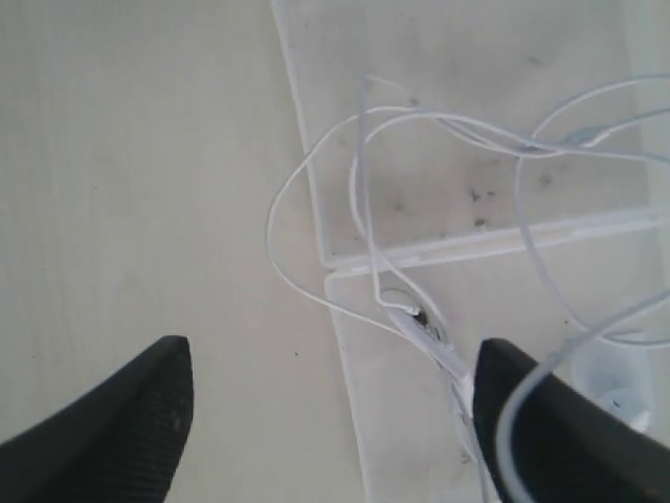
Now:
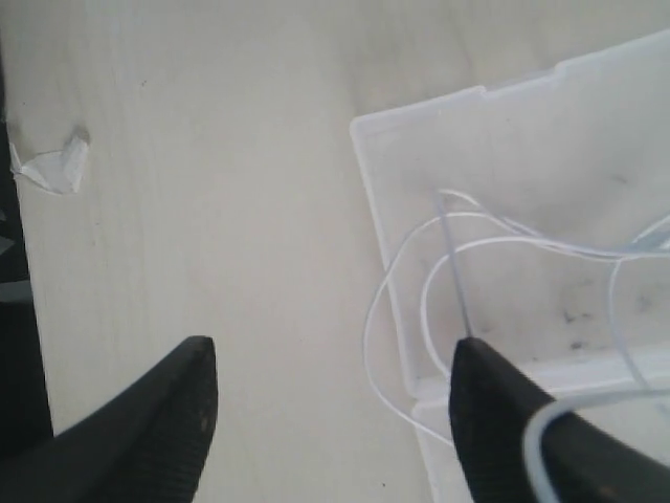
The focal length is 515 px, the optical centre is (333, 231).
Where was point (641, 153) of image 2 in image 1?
[555, 35]
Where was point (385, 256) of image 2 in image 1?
[305, 133]
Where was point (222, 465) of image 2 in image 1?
[136, 340]
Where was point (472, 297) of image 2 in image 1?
[387, 175]
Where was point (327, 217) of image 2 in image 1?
[245, 91]
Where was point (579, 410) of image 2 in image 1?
[477, 280]
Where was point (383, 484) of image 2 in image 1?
[295, 352]
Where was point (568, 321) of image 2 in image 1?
[475, 199]
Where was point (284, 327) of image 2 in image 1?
[199, 205]
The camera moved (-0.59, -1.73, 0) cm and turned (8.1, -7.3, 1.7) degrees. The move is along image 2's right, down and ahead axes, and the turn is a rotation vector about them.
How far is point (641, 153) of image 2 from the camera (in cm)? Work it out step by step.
Match in image 1: (555, 35)
Lens distortion: small
Corrected for the turn = (555, 35) rotated by (-8.1, 7.3, -1.7) degrees = (620, 98)
Parallax in y = 98 − 153 = -55 px
Pixels from centre = 98 − 231 = -133 px
Depth = (focal length × move down − pixels from centre × move ahead) ÷ parallax = (515 × (-1.73) − (-133) × 0) ÷ (-55) = (-890.95 − 0) ÷ (-55) = -890.95 ÷ (-55) = 16.2 cm
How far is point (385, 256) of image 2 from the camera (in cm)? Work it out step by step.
Match in image 1: (305, 133)
Lens distortion: small
Corrected for the turn = (305, 133) rotated by (-8.1, 7.3, -1.7) degrees = (369, 207)
Parallax in y = 207 − 256 = -49 px
Pixels from centre = 207 − 231 = -24 px
Depth = (focal length × move down − pixels from centre × move ahead) ÷ parallax = (515 × (-1.73) − (-24) × 0) ÷ (-49) = (-890.95 − 0) ÷ (-49) = -890.95 ÷ (-49) = 18.2 cm
